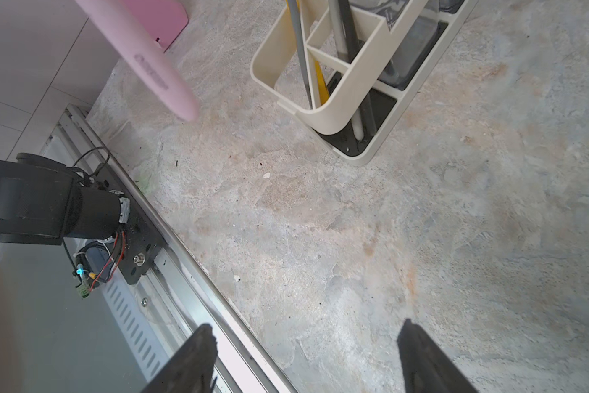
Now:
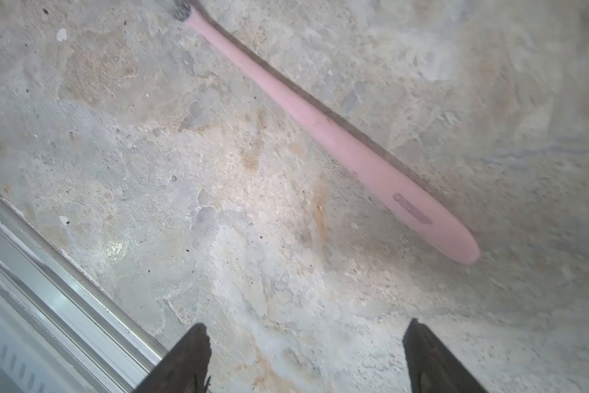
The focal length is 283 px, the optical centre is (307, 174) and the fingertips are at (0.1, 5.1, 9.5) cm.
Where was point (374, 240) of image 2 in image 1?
[446, 303]
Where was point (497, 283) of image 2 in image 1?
[528, 337]
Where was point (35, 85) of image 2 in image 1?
[243, 198]
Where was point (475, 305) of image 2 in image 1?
[516, 352]
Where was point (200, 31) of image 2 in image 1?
[347, 181]
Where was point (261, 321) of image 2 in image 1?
[367, 360]
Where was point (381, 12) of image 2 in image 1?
[444, 182]
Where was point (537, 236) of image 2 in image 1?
[547, 307]
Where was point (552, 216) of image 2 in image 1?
[553, 295]
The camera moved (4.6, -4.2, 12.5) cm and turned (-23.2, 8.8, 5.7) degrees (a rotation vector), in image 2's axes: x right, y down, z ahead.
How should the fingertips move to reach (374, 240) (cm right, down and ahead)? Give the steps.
Match in image 1: (446, 303)
Lens distortion: small, but non-square pixels can throw off triangulation
Depth by eye ≈ 13.6 cm
Right of the camera ≈ 3.2 cm
Down from the camera ≈ 2.9 cm
From the fingertips = (right, down, depth) - fingertips = (3.2, 2.9, 13.6) - (0.1, 5.1, 9.5) = (3.1, -2.2, 4.1) cm
Between the fingers? no
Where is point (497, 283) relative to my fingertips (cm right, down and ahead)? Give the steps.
Match in image 1: (528, 337)
Lens distortion: small, but non-square pixels can throw off triangulation
Depth by eye ≈ 12.3 cm
Right of the camera ≈ 8.3 cm
Down from the camera ≈ 4.4 cm
From the fingertips = (right, down, depth) - fingertips = (8.3, 4.4, 12.3) - (0.1, 5.1, 9.5) = (8.2, -0.7, 2.8) cm
Between the fingers? no
